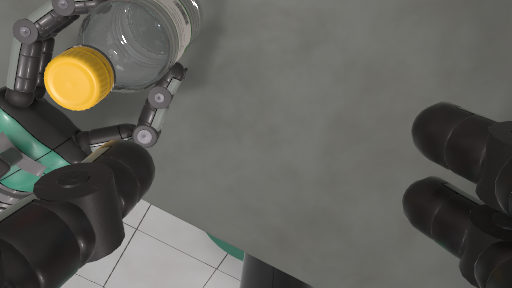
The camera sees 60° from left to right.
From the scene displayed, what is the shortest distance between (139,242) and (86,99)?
1341 millimetres

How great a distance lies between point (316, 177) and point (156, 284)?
4.080ft

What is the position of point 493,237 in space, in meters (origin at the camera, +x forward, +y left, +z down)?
(0.101, -0.054, 0.021)

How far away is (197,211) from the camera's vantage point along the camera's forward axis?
0.52 meters

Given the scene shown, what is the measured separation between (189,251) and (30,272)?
1.46 metres

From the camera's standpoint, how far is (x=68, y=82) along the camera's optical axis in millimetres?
231

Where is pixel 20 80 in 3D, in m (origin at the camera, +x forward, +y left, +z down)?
(0.322, 0.171, -0.046)

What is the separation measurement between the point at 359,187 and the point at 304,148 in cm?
7.8

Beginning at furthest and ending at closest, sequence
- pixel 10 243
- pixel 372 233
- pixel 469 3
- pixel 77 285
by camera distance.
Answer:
pixel 77 285
pixel 372 233
pixel 469 3
pixel 10 243

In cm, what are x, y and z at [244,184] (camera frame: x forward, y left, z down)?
(50.2, 1.3, 4.6)

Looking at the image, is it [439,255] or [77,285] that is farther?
[77,285]

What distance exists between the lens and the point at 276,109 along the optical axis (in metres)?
0.46

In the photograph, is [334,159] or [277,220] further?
[277,220]

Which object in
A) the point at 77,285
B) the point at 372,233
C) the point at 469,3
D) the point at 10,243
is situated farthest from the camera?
the point at 77,285

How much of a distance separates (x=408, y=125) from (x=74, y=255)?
1.360 feet

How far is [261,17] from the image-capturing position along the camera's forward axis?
0.42 meters

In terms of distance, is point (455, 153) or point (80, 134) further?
point (80, 134)

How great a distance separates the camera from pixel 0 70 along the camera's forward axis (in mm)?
463

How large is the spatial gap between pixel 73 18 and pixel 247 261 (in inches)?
30.35

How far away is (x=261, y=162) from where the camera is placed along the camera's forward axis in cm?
48.9

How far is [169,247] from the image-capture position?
149.2cm

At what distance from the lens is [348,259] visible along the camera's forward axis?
538mm

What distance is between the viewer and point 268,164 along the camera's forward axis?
489 millimetres
